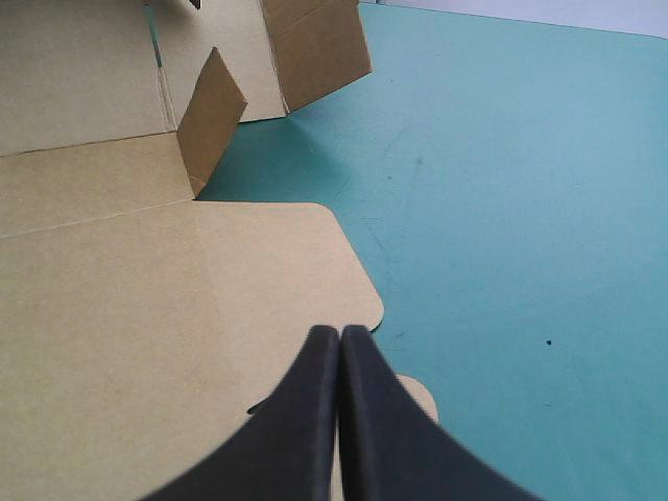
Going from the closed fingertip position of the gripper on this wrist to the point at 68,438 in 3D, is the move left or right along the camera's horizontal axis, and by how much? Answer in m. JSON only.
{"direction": "left", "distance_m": 0.131}

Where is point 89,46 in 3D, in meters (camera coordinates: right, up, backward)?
(-0.199, 0.147, -0.425)

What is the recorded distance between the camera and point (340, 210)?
0.40m

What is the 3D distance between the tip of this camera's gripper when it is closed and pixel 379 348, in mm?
193

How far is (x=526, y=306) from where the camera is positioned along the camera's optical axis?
339 mm

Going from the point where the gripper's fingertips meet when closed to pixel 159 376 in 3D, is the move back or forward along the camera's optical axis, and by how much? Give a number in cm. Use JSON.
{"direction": "forward", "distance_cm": 16.1}

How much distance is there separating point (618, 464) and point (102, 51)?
0.46 meters

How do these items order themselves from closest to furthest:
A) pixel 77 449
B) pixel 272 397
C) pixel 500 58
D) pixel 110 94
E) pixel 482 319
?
pixel 272 397 → pixel 77 449 → pixel 482 319 → pixel 110 94 → pixel 500 58

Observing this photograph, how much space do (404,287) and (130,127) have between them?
26.3 cm

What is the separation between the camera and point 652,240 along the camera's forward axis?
0.39 meters

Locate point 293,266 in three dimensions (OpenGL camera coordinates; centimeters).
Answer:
(-2.7, -2.7, -34.8)

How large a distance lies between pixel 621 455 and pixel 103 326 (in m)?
0.29

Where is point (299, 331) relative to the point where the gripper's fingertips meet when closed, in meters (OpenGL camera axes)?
(-0.022, -0.031, -0.189)

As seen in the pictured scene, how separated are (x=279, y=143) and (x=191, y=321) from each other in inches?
7.77

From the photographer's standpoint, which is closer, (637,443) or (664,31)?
(637,443)

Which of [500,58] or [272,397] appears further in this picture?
[500,58]

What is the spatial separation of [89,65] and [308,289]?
0.27 metres

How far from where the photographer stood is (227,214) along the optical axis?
38.1 centimetres

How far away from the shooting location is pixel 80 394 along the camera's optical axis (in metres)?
0.27

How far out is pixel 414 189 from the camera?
16.58 inches

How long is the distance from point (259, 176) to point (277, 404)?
34.6 cm

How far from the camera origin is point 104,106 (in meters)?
0.42

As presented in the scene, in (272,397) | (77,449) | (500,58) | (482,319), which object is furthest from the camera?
(500,58)

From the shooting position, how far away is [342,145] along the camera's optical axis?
0.46m

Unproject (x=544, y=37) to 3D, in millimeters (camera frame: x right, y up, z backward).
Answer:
(264, 236, -650)

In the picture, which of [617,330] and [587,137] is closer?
[617,330]

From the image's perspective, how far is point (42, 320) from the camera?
0.30 m
